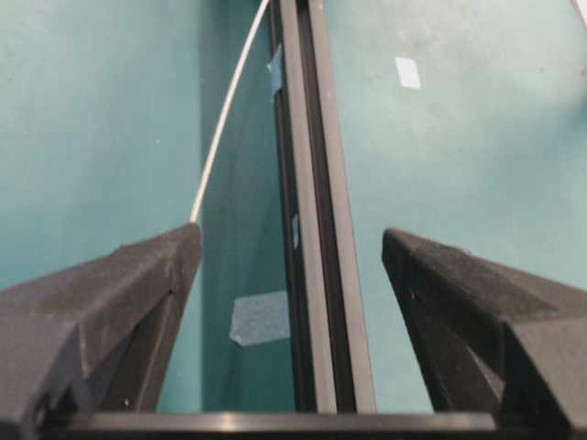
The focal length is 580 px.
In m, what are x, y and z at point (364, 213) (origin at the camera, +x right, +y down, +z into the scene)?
(0.034, -0.001, 0.249)

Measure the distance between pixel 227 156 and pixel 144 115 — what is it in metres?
0.038

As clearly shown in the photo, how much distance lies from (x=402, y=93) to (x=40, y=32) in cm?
16.7

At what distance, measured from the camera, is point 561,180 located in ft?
0.961

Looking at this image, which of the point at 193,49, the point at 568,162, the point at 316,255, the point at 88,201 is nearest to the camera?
the point at 316,255

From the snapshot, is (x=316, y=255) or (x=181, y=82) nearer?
(x=316, y=255)

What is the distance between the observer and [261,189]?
23.9 cm

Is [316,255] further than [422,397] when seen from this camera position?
No

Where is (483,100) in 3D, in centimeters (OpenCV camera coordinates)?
(10.4, -6.1, 30.3)

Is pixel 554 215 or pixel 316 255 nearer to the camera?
pixel 316 255

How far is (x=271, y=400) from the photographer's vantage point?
20.2 cm

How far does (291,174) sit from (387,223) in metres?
0.063

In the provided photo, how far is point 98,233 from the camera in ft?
0.693

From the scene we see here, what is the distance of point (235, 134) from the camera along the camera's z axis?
24.7 cm

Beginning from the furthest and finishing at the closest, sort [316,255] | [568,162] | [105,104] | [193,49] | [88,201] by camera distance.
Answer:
[568,162], [193,49], [105,104], [88,201], [316,255]

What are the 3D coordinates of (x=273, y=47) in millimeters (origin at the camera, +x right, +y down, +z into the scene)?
(-5, -71, 244)

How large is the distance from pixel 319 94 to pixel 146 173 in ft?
0.242

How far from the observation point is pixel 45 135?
22.2cm

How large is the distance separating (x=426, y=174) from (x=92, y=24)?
0.163m

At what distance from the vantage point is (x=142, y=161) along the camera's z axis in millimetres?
229

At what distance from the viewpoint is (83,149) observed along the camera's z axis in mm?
224

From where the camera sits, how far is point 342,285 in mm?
185
